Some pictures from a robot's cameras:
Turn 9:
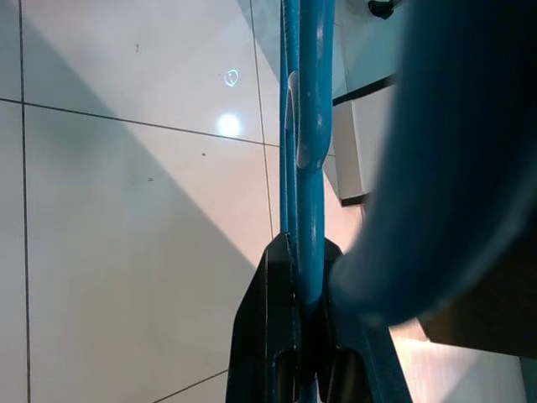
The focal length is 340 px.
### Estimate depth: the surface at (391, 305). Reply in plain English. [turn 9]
Approximately 7.1 centimeters.

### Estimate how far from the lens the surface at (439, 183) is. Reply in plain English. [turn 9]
6.4 centimeters.

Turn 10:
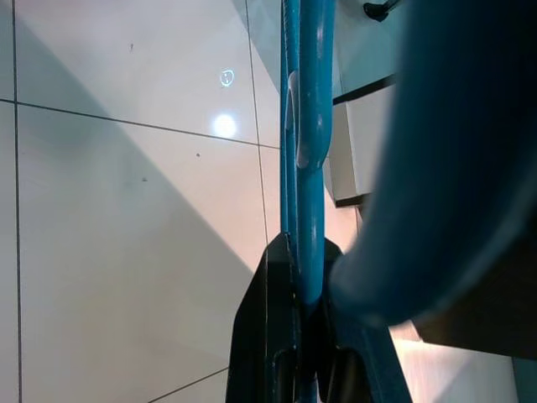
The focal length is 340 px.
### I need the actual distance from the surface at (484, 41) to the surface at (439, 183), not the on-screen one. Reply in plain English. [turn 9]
Around 2.4 centimeters.

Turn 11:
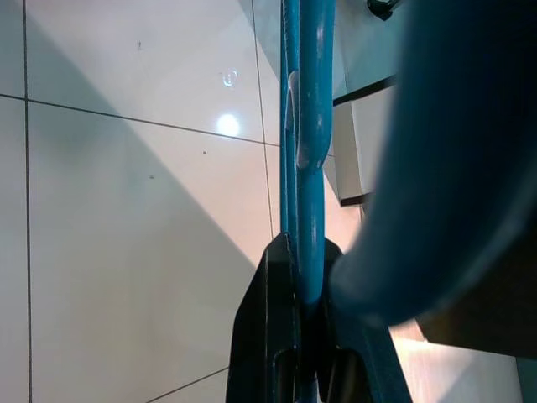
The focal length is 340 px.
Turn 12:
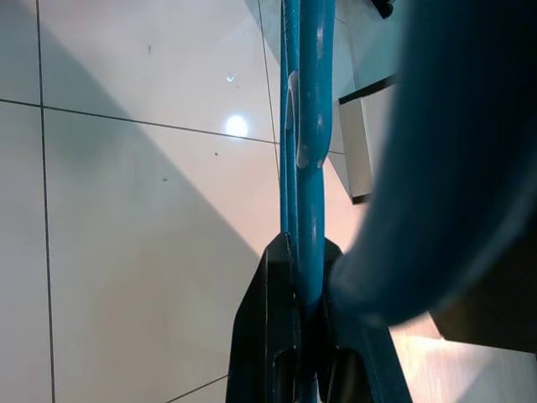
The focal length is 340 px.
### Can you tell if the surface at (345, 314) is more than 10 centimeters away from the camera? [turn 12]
No.

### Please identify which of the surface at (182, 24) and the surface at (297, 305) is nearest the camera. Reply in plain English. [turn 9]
That would be the surface at (297, 305).

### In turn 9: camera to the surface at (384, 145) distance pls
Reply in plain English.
7.0 centimeters or so.

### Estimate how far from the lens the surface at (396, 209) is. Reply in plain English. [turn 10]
Estimated at 6.9 centimeters.

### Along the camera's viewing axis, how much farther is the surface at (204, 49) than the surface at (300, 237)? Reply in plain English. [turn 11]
The surface at (204, 49) is farther by 78.9 centimeters.

